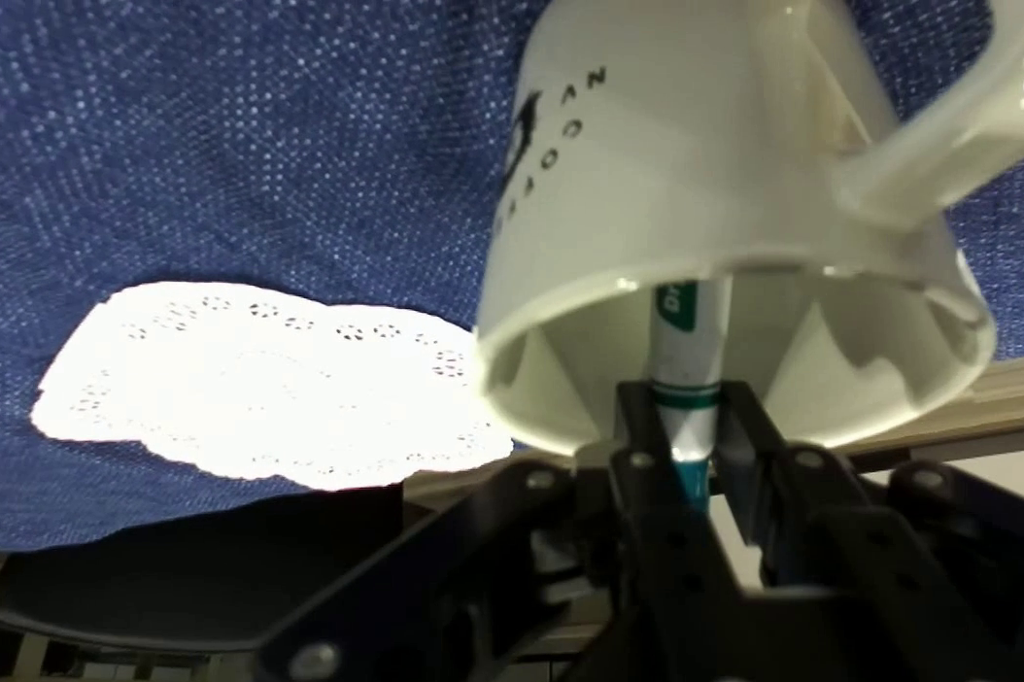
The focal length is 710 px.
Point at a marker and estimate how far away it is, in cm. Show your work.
Pixel: (689, 351)
Edge pixels: (652, 385), (718, 392)
Size in the image = √((718 - 652)² + (392 - 385)²) = 66 px
Real size ≈ 1.4 cm
Depth = focal length · real size / size in the image = 710 · 1.4 / 66 = 15.1 cm
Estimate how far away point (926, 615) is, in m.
0.081
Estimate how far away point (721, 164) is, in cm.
11.2
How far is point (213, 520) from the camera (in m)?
0.802
